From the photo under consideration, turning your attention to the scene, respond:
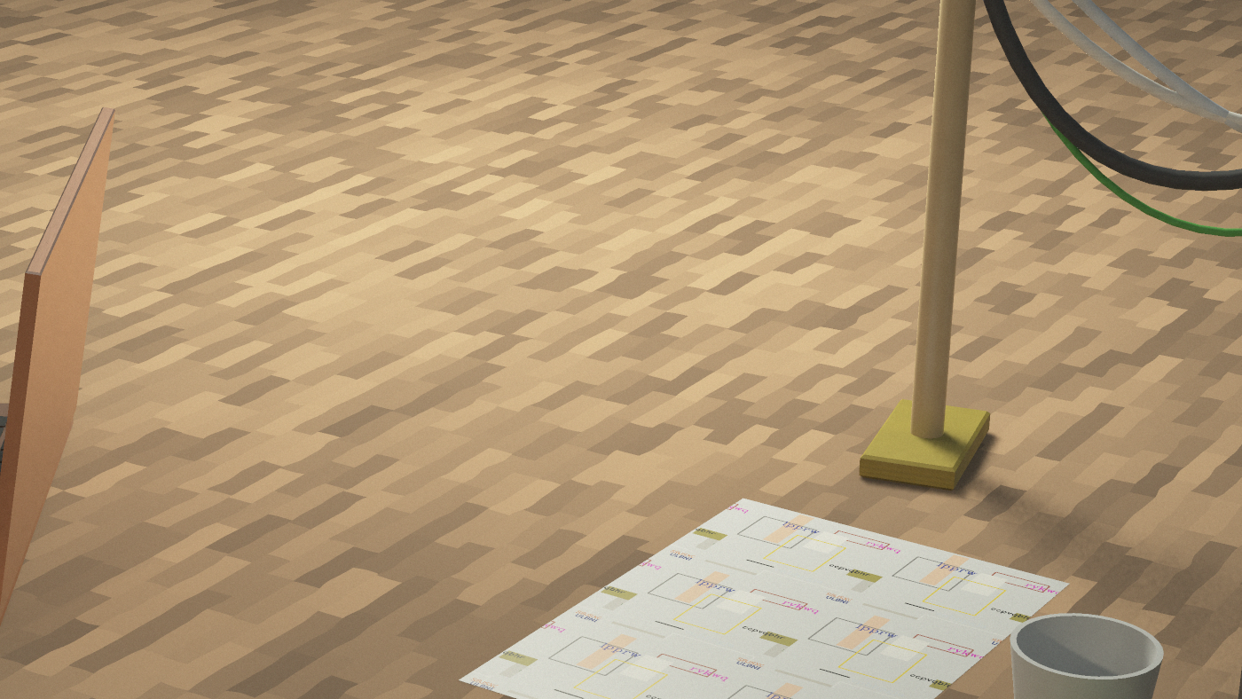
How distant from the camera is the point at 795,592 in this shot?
1.575 m

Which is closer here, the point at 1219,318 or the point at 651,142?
the point at 1219,318

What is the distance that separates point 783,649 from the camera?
4.940 feet

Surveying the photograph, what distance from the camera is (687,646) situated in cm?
150.6

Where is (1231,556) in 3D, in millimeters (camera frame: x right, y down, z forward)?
(351, 119, 1641)

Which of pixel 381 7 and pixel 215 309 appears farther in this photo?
pixel 381 7

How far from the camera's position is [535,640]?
1.506 metres

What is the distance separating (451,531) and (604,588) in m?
0.115

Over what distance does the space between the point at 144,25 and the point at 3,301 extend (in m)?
0.834

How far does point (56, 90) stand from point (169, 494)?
944 millimetres

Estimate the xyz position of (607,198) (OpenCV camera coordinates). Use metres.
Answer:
(-0.011, -0.121, 2.277)

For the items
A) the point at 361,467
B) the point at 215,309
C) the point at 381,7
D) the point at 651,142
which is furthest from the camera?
the point at 381,7

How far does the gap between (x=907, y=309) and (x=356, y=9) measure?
3.302 ft

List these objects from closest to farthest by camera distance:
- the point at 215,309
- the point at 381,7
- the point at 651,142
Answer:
the point at 215,309 → the point at 651,142 → the point at 381,7

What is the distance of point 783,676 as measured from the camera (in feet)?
4.842

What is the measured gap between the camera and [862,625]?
5.041 feet

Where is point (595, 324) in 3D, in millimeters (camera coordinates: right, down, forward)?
(-18, -18, 1988)

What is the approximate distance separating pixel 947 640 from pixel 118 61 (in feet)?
4.452

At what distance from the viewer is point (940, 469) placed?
171.7cm

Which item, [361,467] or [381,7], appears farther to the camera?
[381,7]

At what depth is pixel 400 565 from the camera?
1.593 meters

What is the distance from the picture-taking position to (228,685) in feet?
4.747

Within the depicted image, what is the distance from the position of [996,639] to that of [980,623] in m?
0.021
